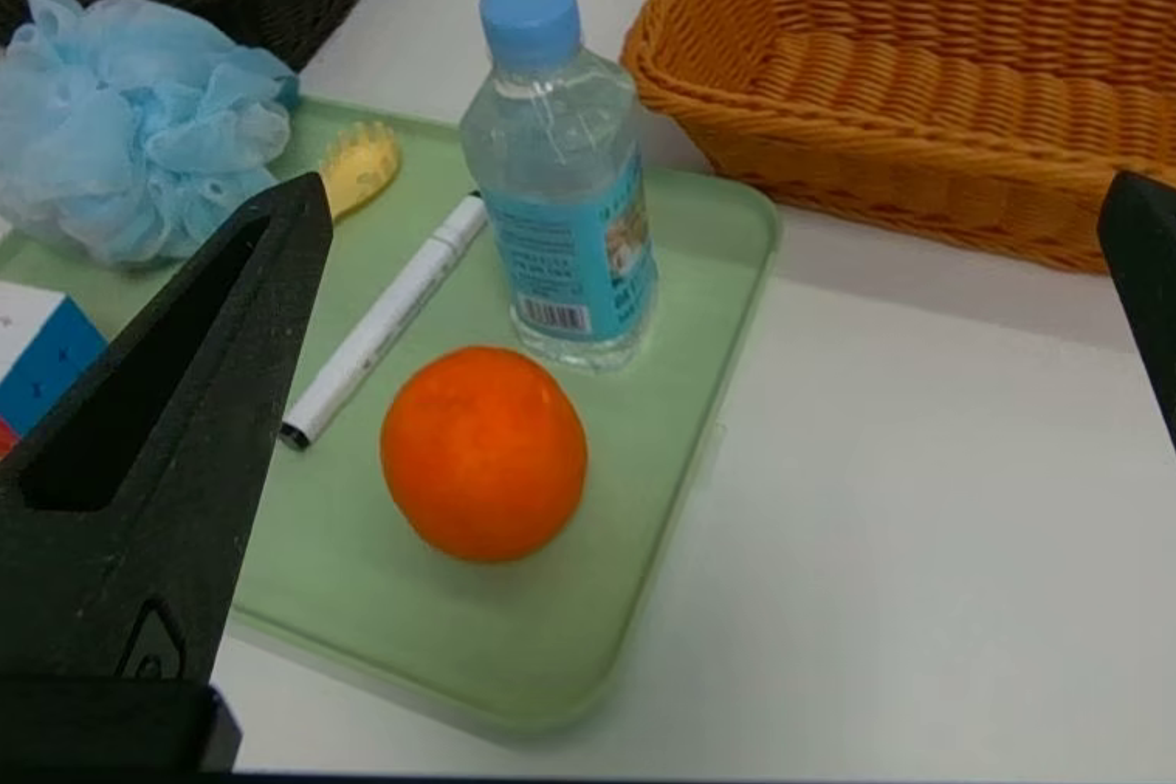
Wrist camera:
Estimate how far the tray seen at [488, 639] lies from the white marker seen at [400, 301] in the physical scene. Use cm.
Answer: The white marker seen at [400, 301] and the tray seen at [488, 639] are 16.3 cm apart.
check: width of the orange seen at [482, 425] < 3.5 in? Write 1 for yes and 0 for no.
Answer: 1
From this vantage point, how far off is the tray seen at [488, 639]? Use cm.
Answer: The camera sees the tray seen at [488, 639] at a depth of 36.3 cm.
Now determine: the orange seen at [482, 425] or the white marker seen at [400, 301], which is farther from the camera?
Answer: As for the orange seen at [482, 425] and the white marker seen at [400, 301], the farther away is the white marker.
